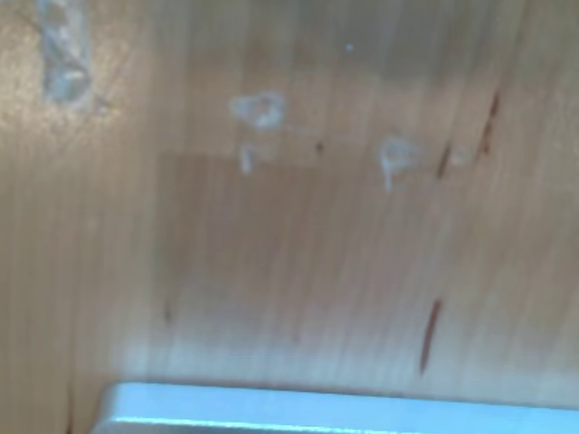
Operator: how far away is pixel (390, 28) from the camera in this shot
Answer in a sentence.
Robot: Pixel (390, 28) has a depth from the camera of 109 millimeters.
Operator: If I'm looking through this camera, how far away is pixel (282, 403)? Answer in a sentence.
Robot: The camera is separated from pixel (282, 403) by 145 millimeters.
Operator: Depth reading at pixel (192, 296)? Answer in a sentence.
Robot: The camera is separated from pixel (192, 296) by 136 millimeters.
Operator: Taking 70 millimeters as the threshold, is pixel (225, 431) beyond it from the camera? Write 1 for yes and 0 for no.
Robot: 1
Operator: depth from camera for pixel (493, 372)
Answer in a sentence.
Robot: Pixel (493, 372) sits 144 millimeters from the camera.
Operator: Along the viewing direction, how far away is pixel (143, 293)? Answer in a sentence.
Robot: Pixel (143, 293) appears at a camera distance of 135 millimeters.
